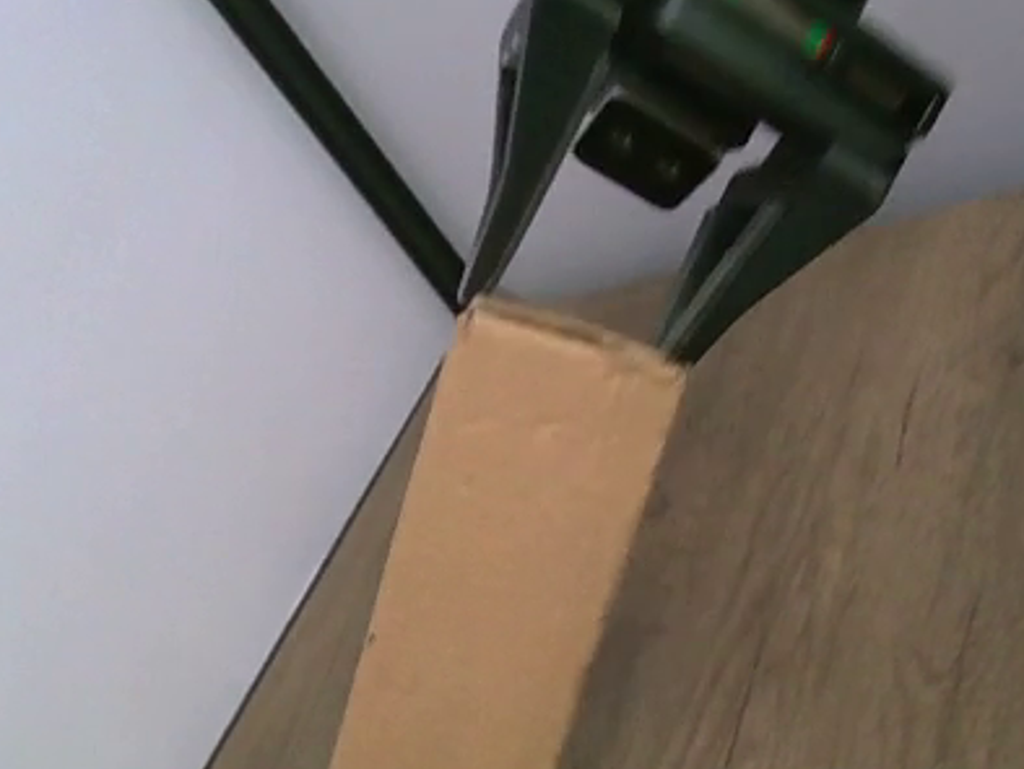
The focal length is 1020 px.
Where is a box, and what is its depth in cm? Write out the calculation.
Position in the image: (554, 411)
Endpoints: (368, 638), (575, 707)
Apparent span = sqrt((575 - 368)**2 + (707 - 638)**2) = 218 px
True span ~ 5.0 cm
Depth = focal length * true span / apparent span = 1020 * 5.0 / 218 = 23.4 cm
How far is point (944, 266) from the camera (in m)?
0.648
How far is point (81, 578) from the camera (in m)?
0.675
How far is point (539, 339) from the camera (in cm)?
22.0
